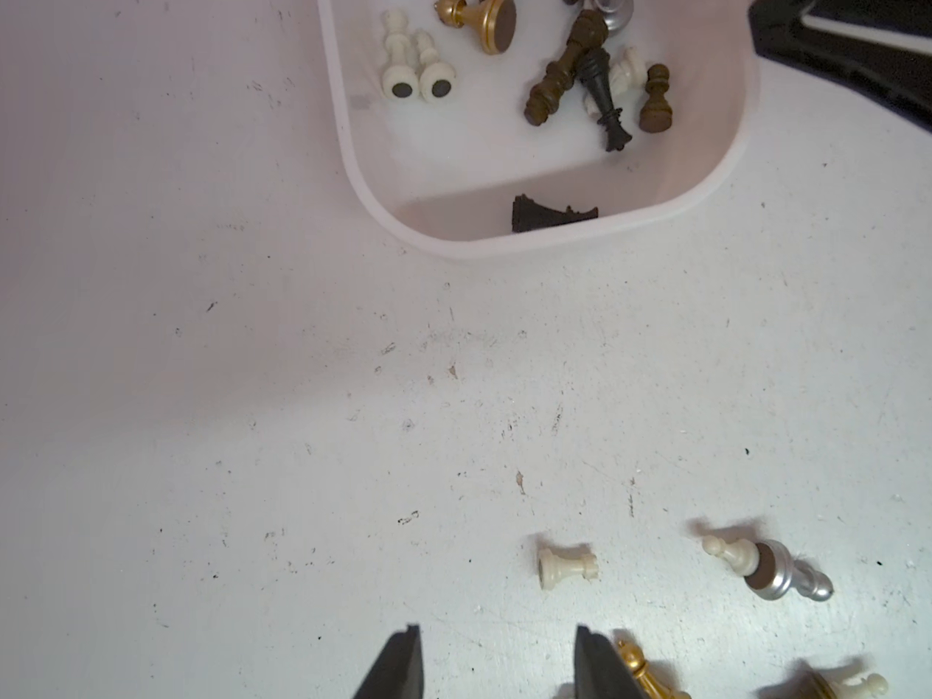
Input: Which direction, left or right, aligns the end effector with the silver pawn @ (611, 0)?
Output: right
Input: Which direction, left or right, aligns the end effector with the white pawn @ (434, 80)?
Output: left
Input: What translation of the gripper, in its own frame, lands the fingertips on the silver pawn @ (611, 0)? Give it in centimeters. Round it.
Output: right 6 / up 13 / forward 23
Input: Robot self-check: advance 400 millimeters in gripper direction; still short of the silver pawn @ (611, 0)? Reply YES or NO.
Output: NO
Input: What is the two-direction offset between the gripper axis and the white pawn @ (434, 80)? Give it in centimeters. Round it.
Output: left 3 / up 10
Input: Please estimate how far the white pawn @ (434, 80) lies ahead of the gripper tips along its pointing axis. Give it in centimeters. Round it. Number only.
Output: 23
